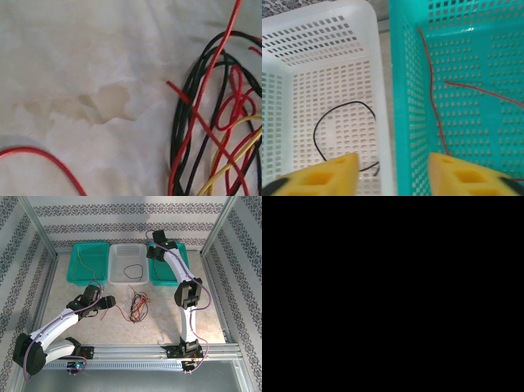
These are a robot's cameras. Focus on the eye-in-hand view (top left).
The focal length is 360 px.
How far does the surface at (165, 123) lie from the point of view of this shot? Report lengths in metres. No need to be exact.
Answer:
Approximately 0.27 m.
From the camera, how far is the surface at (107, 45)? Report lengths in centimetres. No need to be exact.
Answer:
Approximately 25 cm.
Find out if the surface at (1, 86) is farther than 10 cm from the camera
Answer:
Yes.
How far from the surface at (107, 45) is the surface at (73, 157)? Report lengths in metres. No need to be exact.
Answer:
Approximately 0.08 m.
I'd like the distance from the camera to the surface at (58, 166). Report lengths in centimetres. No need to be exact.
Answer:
Approximately 22 cm.
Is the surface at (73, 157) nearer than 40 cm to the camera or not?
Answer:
Yes.
